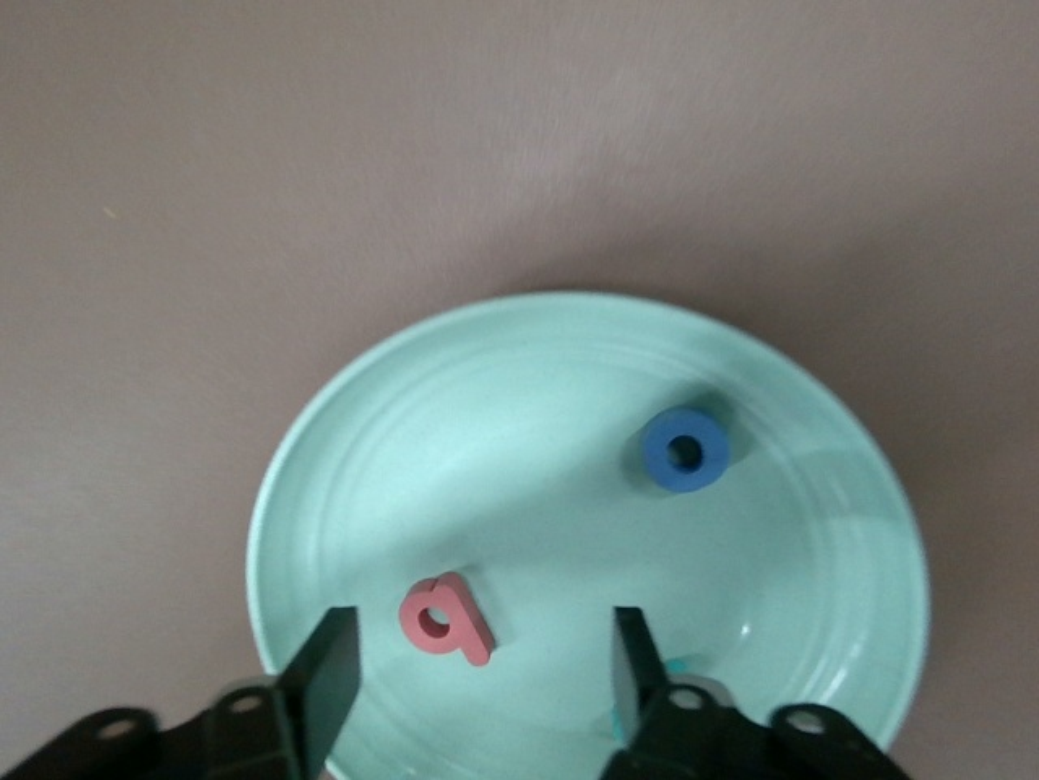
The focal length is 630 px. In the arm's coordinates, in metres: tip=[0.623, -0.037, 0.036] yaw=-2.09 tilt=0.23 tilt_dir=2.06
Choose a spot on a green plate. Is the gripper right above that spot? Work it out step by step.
Green plate: pixel (406, 423)
Going straight down, the gripper lands at: (507, 555)
Error right in the picture ≈ -0.029 m
Error up in the picture ≈ 0.046 m
Picture right, in the arm's axes = (cos(yaw), sin(yaw)) = (cos(-2.09), sin(-2.09)) = (-0.496, -0.868)
Picture up, in the arm's axes = (-sin(yaw), cos(yaw)) = (0.868, -0.496)
Move = error right × picture right + error up × picture up = -0.029 × (-0.496, -0.868) + 0.046 × (0.868, -0.496) = (0.054, 0.002) m
Target = tip + move = (0.623, -0.037) + (0.054, 0.002) = (0.677, -0.035) m
Length of the move = √(0.054² + 0.002²) = 0.054 m
Lined up (within 0.02 m)? 0.054 ≥ 0.02, so no
